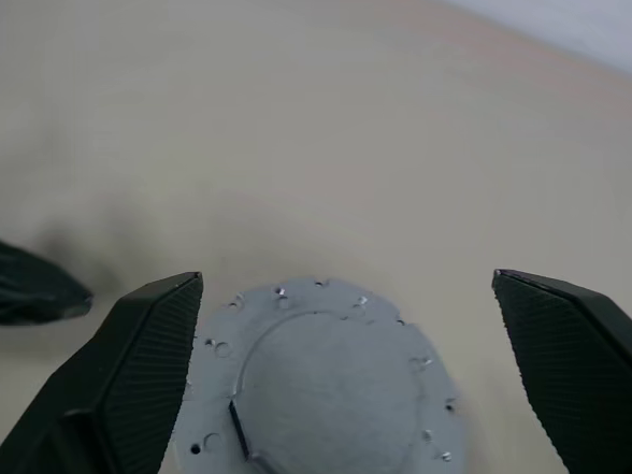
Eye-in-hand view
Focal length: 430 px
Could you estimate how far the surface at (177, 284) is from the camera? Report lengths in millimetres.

About 88 mm from the camera.

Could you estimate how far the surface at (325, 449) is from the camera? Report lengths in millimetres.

About 127 mm from the camera.

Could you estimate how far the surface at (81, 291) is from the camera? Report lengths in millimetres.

About 167 mm from the camera.

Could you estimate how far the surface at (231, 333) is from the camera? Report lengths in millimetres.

About 153 mm from the camera.

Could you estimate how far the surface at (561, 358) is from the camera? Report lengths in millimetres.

About 78 mm from the camera.

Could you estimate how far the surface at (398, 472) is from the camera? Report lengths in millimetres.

About 129 mm from the camera.

